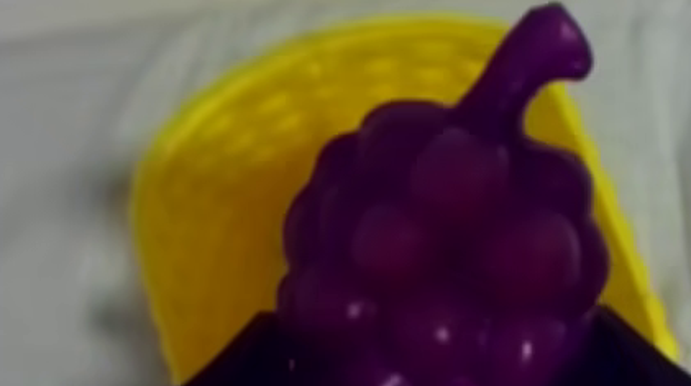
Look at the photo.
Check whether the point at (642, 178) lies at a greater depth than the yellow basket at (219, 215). yes
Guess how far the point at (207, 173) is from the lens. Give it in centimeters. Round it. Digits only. 29
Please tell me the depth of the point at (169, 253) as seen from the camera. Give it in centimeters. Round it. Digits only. 26
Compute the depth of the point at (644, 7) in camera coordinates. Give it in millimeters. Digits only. 371
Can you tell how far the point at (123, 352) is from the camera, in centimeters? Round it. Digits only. 37
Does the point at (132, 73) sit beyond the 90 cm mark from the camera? no
